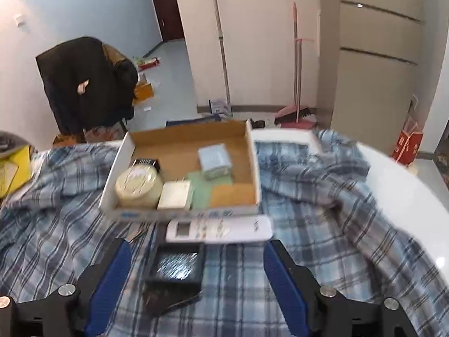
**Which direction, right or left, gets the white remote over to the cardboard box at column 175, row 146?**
left

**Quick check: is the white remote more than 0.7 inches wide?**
yes

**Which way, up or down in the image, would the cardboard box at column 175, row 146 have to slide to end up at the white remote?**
down

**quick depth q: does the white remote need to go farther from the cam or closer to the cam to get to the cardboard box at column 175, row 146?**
farther

